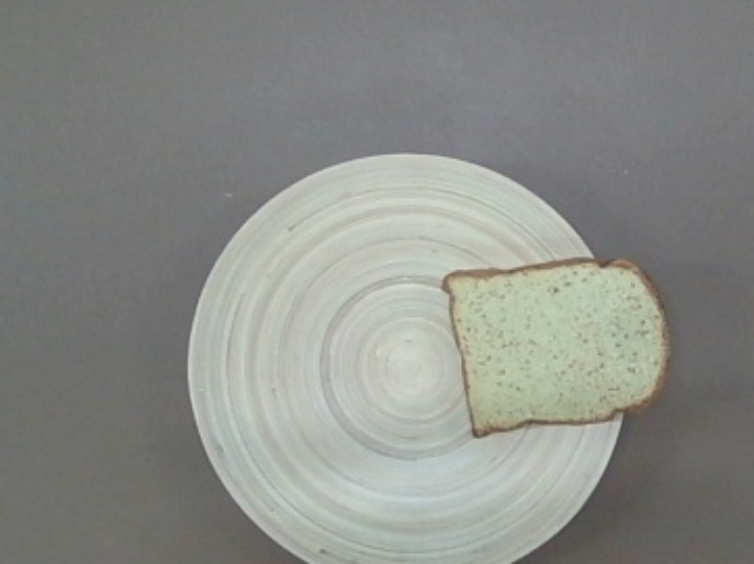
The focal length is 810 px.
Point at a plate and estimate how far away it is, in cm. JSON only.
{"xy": [326, 374], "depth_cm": 57.7}
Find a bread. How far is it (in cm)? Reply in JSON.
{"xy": [562, 339], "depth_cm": 53.3}
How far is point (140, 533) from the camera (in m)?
0.599
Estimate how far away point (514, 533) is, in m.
0.566
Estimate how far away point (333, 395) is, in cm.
57.8
